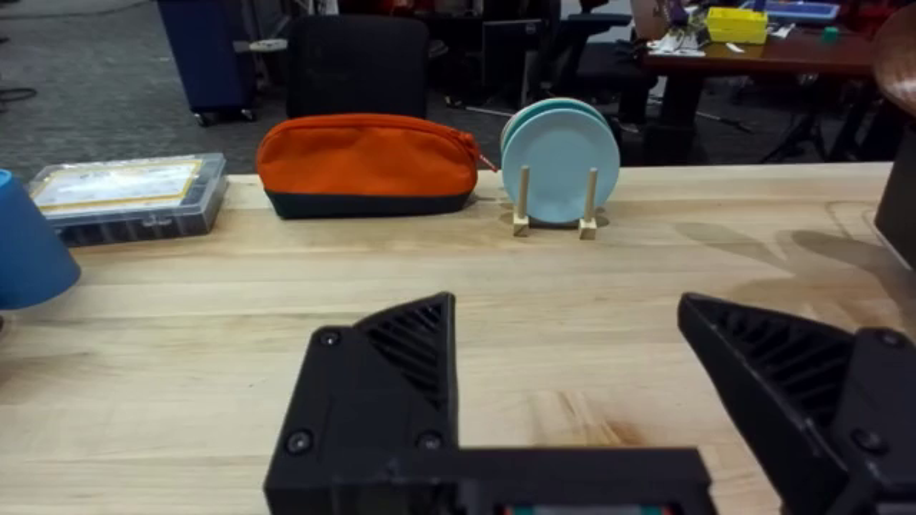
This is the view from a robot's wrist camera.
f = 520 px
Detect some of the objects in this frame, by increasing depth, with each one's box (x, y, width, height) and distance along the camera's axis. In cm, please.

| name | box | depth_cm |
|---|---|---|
| brown wooden desk | [0, 163, 916, 352] | 38.8 |
| blue cup | [0, 170, 80, 139] | 45.3 |
| light blue plate | [502, 109, 118, 114] | 51.1 |
| light blue plate | [500, 97, 107, 55] | 51.9 |
| clear plastic organizer box | [30, 153, 198, 93] | 54.4 |
| orange pencil case | [256, 113, 223, 106] | 55.2 |
| black chair | [286, 14, 142, 105] | 125.9 |
| yellow box | [706, 7, 61, 37] | 163.5 |
| brown wooden desk | [631, 0, 242, 163] | 206.7 |

